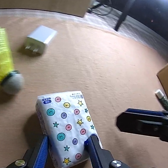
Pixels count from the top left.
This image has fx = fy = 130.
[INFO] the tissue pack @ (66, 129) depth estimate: 11.7cm
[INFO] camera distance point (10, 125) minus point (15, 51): -5.8cm
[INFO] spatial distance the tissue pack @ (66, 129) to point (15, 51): 14.3cm
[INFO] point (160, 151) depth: 20.0cm
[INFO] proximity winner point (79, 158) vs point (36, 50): point (79, 158)
